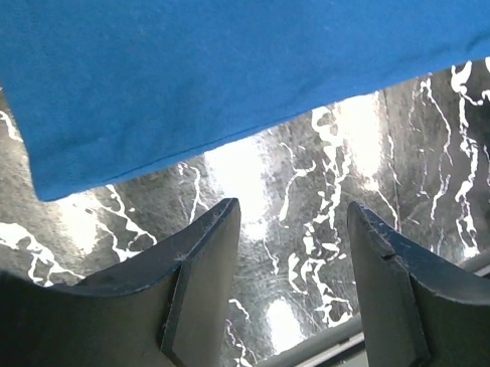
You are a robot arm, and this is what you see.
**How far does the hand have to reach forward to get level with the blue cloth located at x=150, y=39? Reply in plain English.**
In the gripper's forward direction, the gap from the tips to the blue cloth measures 12.1 cm.

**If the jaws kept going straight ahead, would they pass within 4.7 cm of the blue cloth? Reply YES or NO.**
NO.

